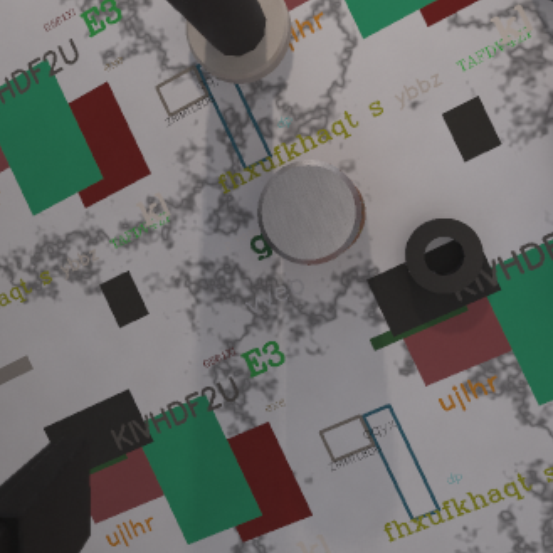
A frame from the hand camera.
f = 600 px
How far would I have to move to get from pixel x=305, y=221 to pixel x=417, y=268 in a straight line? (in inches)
5 in

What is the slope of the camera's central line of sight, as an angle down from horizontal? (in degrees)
79 deg

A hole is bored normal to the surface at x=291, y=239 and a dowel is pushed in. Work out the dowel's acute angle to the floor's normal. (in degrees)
0 deg

